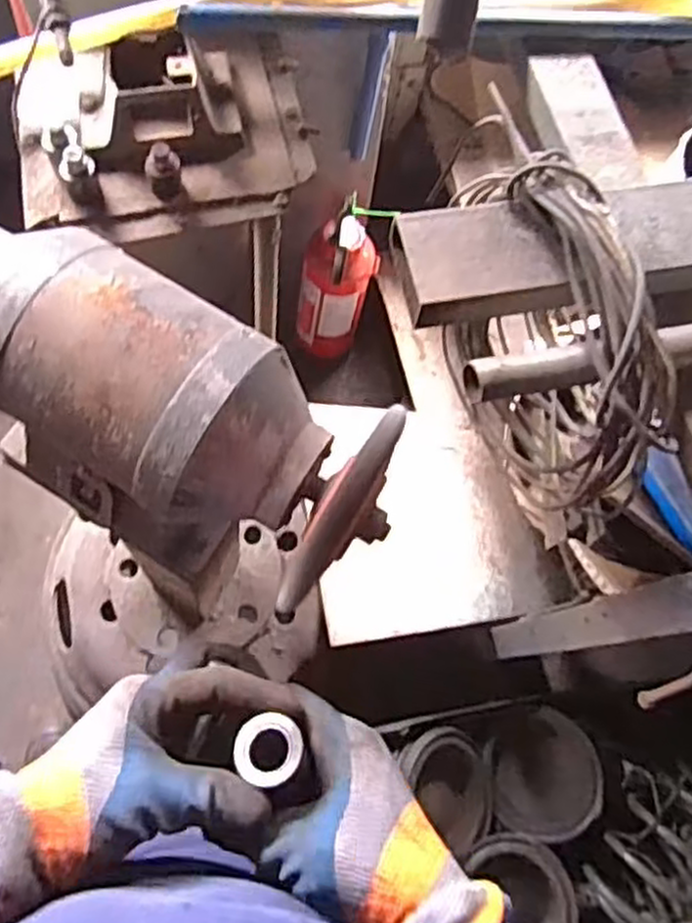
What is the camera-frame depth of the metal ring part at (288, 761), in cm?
39.5
